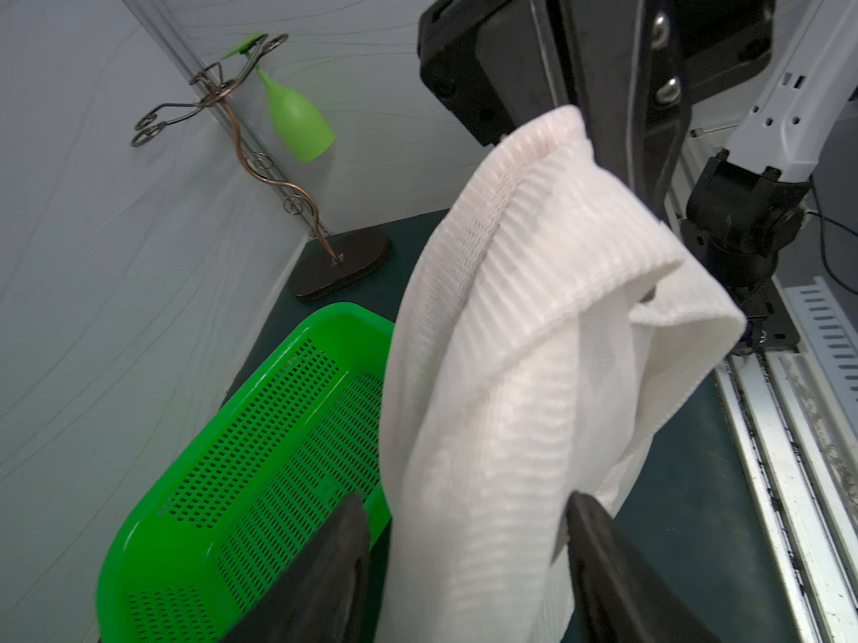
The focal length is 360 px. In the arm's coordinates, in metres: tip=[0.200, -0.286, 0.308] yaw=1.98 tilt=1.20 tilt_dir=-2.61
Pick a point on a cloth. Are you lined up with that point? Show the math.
Cloth: at (540, 371)
Going straight down, the gripper lands at: (579, 602)
Gap right in the image ≈ 0.028 m, ignoring height (the point only appears left of the landing spot because of the viewpoint)
Gap up in the image ≈ 0.010 m
Image right, in the arm's axes = (cos(yaw), sin(yaw)) = (cos(1.98), sin(1.98)) = (-0.398, 0.917)
Image up, in the arm's axes = (-sin(yaw), cos(yaw)) = (-0.917, -0.398)
Move = gap right · image right + gap up · image up = 0.028 · (-0.398, 0.917) + 0.010 · (-0.917, -0.398) = (-0.020, 0.022) m
Goal = tip + move = (0.200, -0.286) + (-0.020, 0.022) = (0.180, -0.264) m
Length of the move = √((-0.020)² + 0.022²) = 0.030 m
Lined up (within 0.02 m)? 0.030 ≥ 0.02, so no
